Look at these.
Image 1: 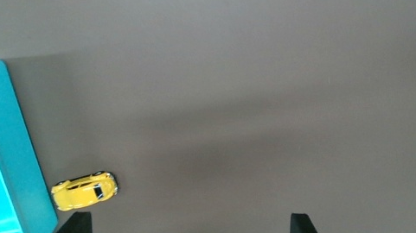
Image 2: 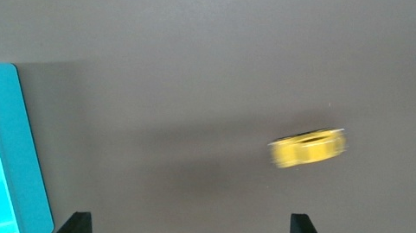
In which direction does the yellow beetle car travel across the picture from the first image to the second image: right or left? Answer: Right
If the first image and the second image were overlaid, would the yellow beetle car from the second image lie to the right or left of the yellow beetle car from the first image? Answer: Right
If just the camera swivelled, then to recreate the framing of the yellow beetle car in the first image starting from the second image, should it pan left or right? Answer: Right
